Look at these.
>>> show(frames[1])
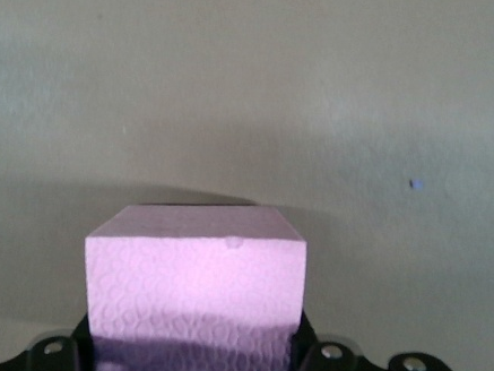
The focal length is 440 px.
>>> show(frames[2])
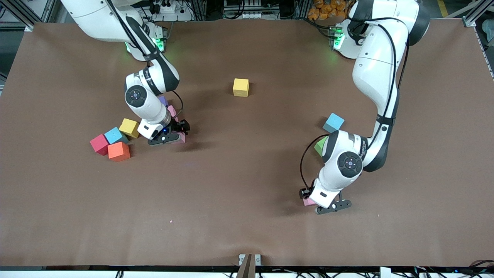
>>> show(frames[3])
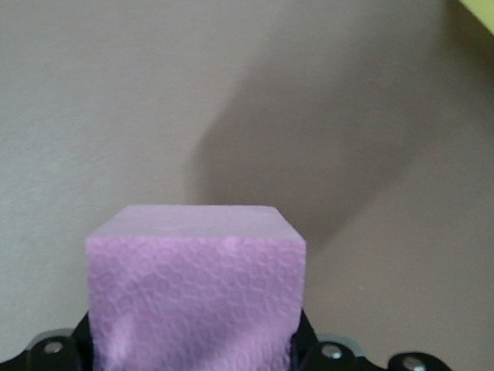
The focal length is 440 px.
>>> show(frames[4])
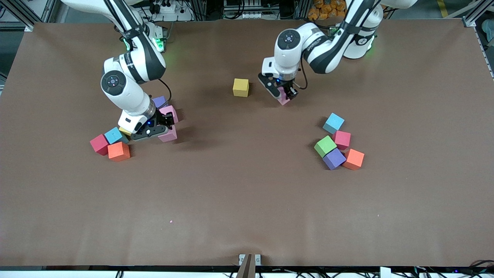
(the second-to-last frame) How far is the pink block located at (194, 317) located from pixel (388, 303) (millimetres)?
approx. 154 millimetres
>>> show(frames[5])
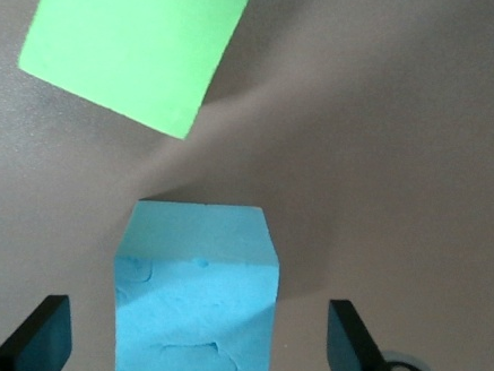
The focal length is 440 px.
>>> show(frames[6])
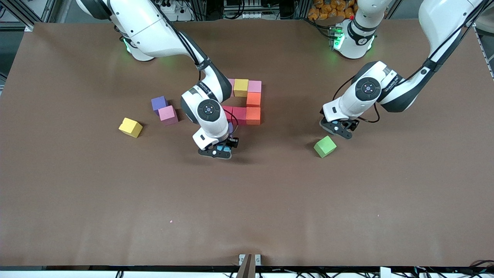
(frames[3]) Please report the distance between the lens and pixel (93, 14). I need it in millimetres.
approx. 194 millimetres
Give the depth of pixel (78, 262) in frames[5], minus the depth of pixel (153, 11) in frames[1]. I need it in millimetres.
48 millimetres
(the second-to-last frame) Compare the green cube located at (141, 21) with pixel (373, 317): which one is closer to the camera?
the green cube located at (141, 21)
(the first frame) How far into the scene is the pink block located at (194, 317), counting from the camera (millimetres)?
approx. 119 millimetres
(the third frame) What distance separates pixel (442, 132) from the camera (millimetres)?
approx. 215 millimetres
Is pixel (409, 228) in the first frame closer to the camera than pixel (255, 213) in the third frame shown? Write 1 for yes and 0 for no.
0
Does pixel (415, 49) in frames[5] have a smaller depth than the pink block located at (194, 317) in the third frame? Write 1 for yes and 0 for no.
0
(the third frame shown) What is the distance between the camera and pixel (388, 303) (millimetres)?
approx. 241 millimetres
